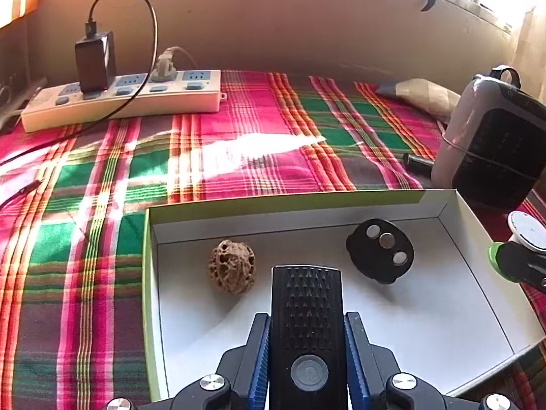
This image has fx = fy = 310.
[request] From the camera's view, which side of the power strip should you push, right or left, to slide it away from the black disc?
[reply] right
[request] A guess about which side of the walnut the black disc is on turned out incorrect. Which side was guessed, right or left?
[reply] left
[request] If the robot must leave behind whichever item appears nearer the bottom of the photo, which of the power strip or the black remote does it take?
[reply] the power strip
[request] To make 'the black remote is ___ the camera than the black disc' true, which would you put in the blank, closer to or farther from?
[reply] closer to
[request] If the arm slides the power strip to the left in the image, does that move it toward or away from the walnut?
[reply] away from
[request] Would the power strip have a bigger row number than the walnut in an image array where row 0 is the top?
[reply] no
